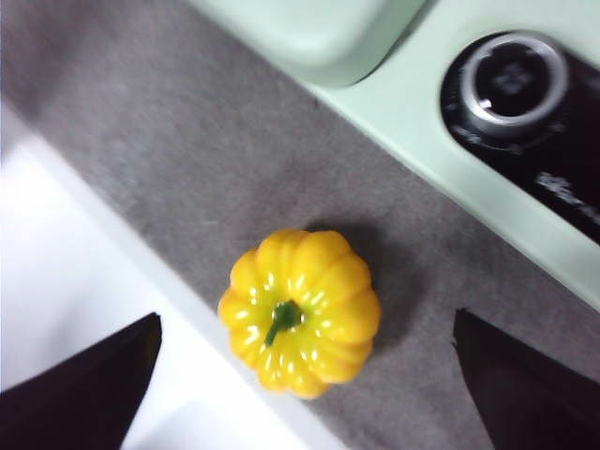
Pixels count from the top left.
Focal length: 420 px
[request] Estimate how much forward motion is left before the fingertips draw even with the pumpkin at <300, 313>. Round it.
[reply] Roughly 7 cm.
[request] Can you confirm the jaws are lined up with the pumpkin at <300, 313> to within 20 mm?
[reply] no
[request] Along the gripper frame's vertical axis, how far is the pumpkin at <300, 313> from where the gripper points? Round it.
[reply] Down 4 cm.
